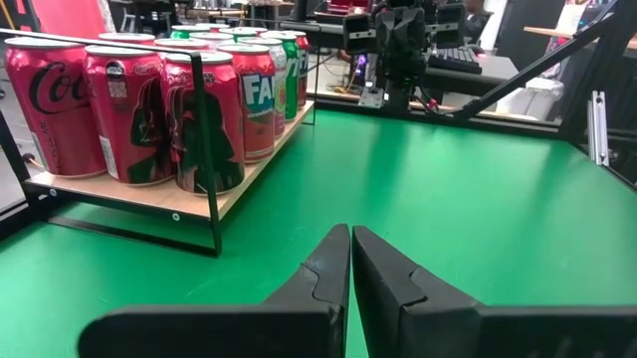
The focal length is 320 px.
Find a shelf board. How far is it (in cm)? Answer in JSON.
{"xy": [162, 195], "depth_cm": 31.9}
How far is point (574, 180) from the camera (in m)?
0.54
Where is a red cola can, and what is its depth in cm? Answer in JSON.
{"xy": [122, 70], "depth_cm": 26.6}
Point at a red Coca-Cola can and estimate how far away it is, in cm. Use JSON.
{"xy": [43, 61], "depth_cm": 27.0}
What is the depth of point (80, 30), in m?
4.37
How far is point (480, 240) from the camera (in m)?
0.38
